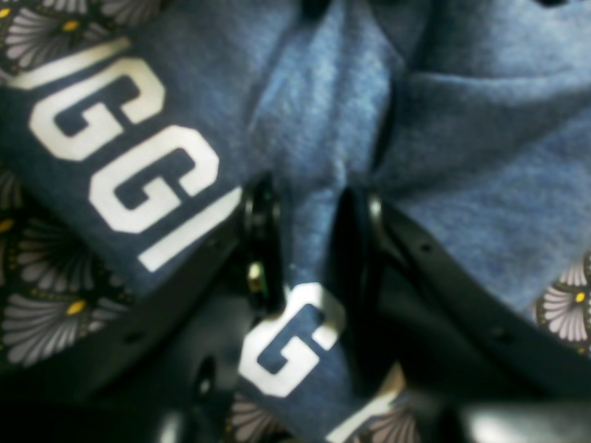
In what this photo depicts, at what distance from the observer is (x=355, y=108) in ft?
0.409

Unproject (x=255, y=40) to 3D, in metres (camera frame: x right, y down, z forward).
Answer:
(-0.015, -0.071, 0.134)

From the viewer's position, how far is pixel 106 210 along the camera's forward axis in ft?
0.372

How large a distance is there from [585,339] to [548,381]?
0.162m

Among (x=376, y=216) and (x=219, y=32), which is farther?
(x=219, y=32)

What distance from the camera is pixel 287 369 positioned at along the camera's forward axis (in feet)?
0.345

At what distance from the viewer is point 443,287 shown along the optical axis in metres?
0.065

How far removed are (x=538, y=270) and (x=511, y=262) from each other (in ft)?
0.034

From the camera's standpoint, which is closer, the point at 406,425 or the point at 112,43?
the point at 112,43

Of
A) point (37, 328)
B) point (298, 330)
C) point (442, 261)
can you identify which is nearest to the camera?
point (442, 261)

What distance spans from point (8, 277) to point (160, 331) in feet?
0.345

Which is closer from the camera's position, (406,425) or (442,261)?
(442,261)

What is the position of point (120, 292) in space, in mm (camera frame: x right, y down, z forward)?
(-66, 27, 133)

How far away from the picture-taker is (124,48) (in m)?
0.113

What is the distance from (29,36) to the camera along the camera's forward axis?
0.448 feet

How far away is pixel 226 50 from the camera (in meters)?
0.130

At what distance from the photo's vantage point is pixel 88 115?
0.115 meters

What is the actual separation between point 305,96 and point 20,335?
134 mm

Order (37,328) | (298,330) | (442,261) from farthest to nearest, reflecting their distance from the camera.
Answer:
(37,328) → (298,330) → (442,261)

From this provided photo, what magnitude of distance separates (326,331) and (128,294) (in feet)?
0.255

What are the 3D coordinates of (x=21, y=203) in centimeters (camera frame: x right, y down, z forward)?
(-10.0, -0.6, 13.2)

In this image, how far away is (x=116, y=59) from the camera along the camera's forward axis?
0.112 m
